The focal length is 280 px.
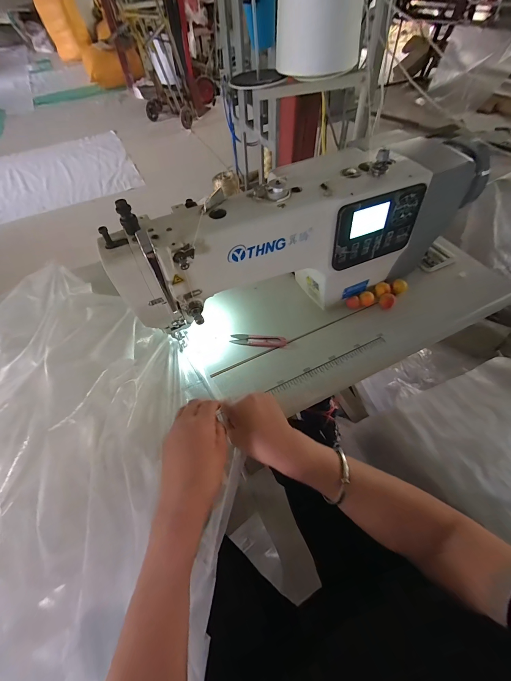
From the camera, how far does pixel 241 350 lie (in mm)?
507

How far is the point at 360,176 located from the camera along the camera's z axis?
39.6cm

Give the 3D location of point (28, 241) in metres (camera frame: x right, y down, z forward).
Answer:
(-1.433, -0.625, 1.781)

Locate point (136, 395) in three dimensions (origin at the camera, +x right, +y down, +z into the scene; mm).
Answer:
(-174, 80, 411)

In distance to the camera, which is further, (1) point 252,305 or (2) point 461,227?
(2) point 461,227

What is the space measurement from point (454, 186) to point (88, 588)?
2.532 ft

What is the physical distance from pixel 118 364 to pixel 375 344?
0.420m

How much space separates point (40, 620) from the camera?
0.967 feet

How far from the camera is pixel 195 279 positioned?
37.3 centimetres

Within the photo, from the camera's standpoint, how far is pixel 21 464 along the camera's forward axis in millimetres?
290

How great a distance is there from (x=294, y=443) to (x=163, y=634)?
218 millimetres

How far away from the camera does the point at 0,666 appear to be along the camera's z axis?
243 millimetres

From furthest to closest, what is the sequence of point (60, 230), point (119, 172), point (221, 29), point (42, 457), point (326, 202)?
point (119, 172) > point (60, 230) > point (221, 29) > point (326, 202) > point (42, 457)

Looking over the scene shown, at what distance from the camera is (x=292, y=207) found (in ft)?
1.206

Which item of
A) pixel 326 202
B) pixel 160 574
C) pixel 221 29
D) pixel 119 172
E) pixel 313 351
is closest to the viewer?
pixel 160 574

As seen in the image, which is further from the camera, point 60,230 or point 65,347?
point 60,230

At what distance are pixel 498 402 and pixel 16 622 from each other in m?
0.981

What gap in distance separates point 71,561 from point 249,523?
67.4 centimetres

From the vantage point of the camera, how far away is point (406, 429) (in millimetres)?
701

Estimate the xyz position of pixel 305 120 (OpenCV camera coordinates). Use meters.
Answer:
(0.158, -0.693, 0.889)

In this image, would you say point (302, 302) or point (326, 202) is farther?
point (302, 302)

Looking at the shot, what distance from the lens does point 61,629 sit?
314mm

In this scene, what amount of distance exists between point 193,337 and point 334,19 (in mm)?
614
